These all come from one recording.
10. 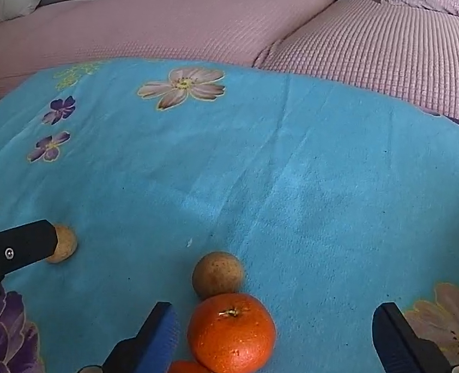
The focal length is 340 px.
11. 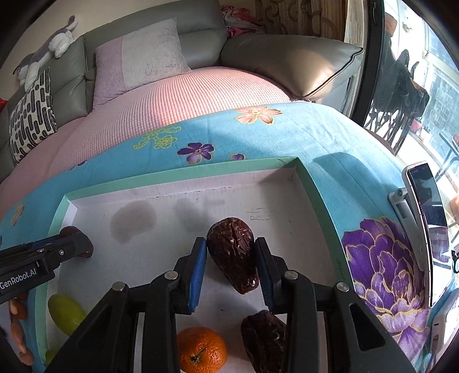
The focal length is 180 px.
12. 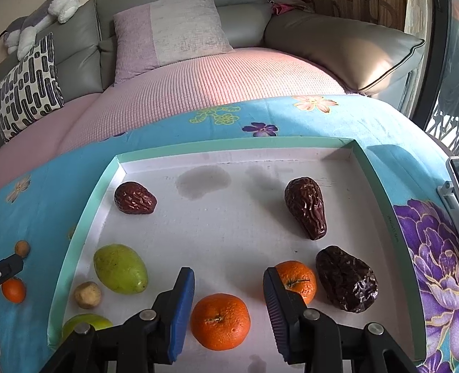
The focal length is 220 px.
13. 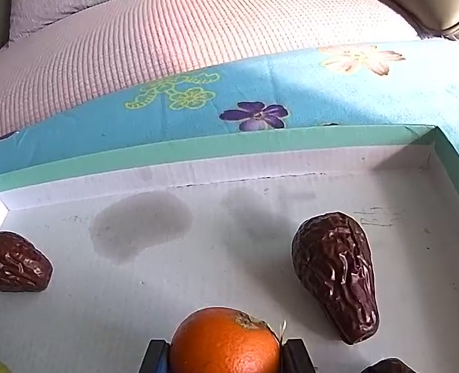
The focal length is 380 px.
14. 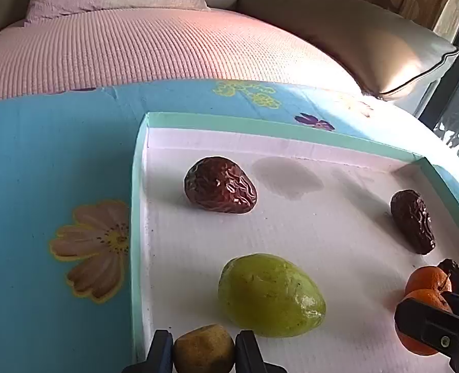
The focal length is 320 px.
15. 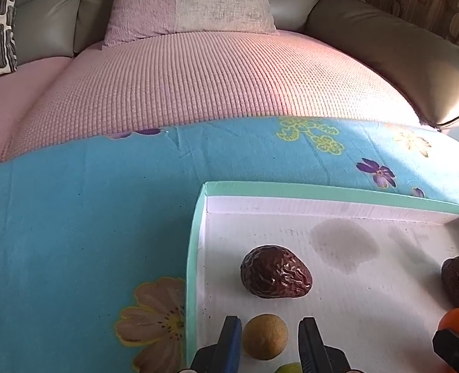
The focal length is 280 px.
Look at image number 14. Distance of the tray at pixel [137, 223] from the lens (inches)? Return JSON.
{"result_in": 5.8}
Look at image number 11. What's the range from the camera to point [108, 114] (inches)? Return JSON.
{"result_in": 14.5}
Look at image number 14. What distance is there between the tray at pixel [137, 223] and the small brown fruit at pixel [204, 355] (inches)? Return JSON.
{"result_in": 2.8}
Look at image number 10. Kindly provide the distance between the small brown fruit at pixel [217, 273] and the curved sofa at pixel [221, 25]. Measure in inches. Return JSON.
{"result_in": 16.9}
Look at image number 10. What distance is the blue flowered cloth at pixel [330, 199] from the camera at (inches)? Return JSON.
{"result_in": 7.9}
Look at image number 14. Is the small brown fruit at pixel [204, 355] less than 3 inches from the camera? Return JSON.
{"result": false}
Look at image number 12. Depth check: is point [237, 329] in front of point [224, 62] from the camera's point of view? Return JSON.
{"result": true}
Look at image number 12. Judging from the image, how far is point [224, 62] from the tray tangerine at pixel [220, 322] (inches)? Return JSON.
{"result_in": 23.1}
